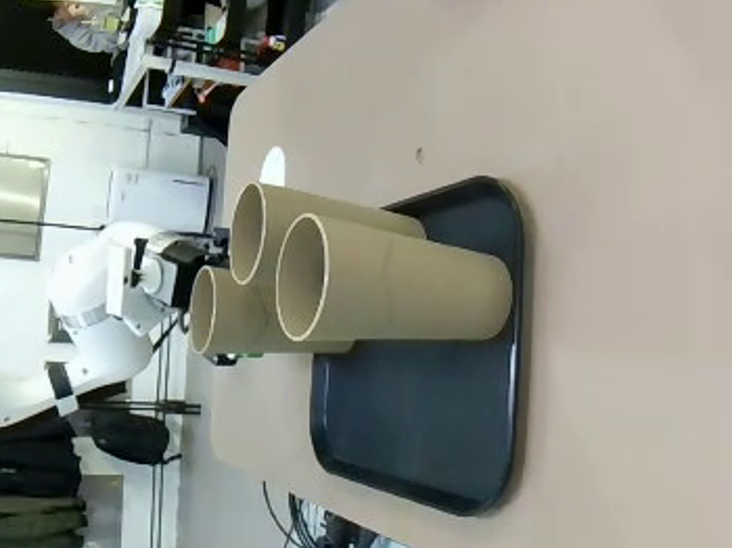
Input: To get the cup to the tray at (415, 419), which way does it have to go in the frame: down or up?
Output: down
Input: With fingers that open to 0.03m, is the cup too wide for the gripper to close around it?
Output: Yes
